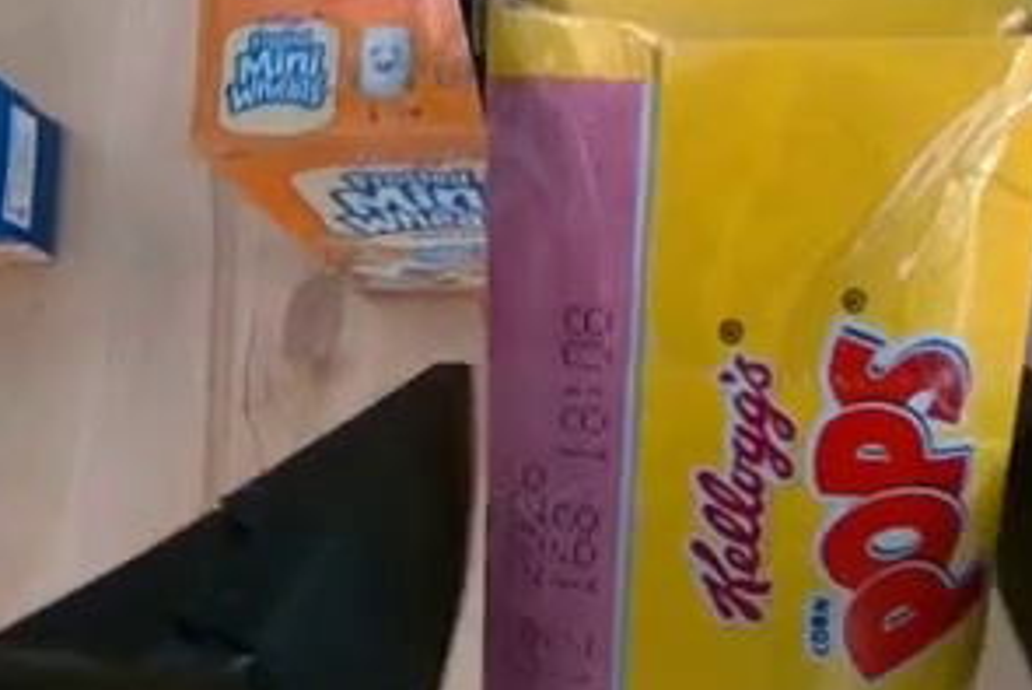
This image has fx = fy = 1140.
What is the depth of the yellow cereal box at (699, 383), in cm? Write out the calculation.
Physical span: about 4.1 cm
Edge pixels: (492, 380), (1016, 389)
Span in pixels = sqrt((1016 - 492)^2 + (389 - 380)^2) = 524 px
Distance = focal length * physical span / span in pixels = 1140 * 4.1 / 524 = 8.9 cm
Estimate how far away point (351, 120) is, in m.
0.203
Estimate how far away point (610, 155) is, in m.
0.084
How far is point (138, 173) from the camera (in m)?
0.336
